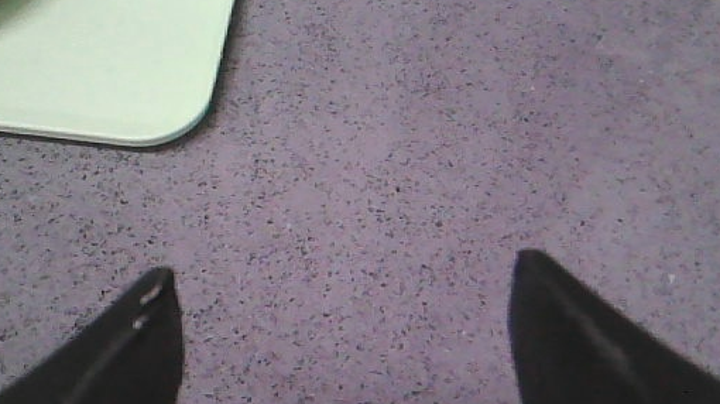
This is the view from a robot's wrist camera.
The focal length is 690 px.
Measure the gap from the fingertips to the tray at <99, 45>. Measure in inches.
Roughly 12.3 inches
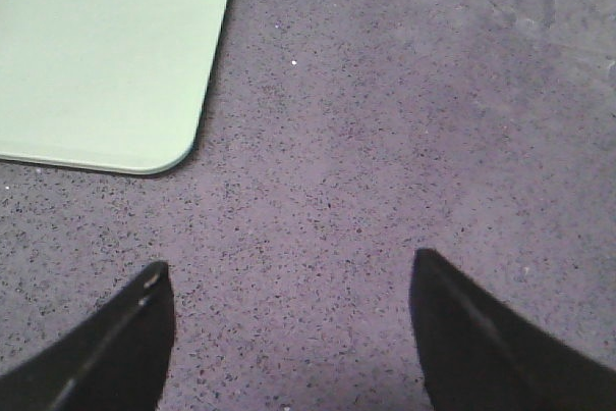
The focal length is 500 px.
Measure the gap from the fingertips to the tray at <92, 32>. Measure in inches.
Roughly 15.0 inches
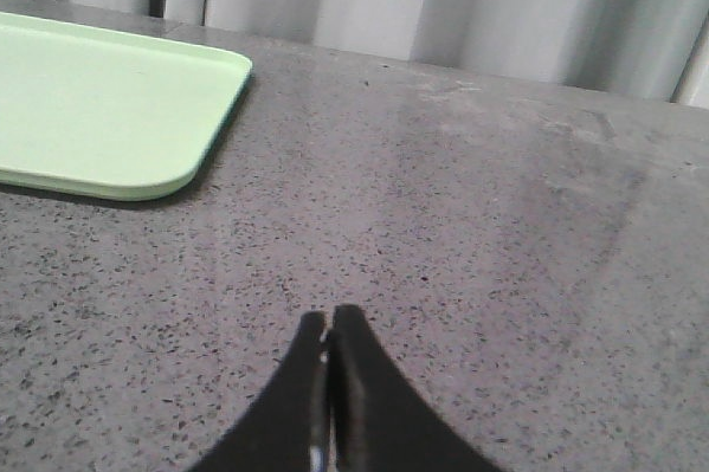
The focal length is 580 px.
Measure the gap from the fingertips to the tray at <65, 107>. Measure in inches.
Roughly 13.0 inches
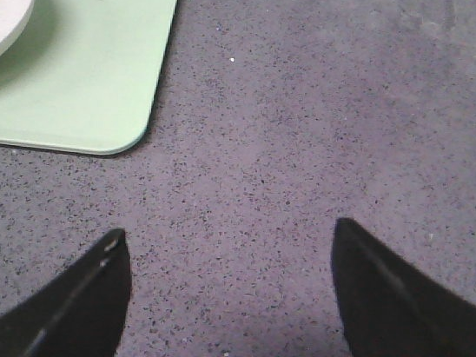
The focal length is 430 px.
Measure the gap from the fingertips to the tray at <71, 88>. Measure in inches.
Roughly 12.5 inches
